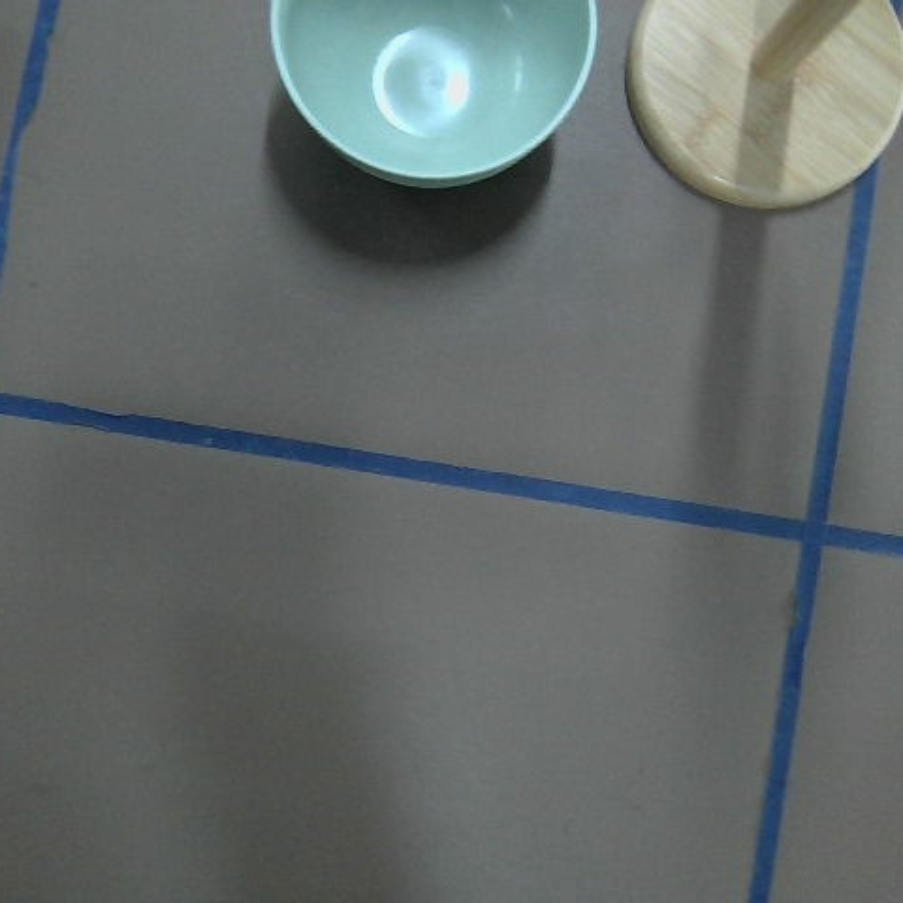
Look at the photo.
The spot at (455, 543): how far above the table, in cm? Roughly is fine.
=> Its height is 0 cm.
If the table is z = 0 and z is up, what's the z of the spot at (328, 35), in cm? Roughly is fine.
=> Its height is 2 cm.
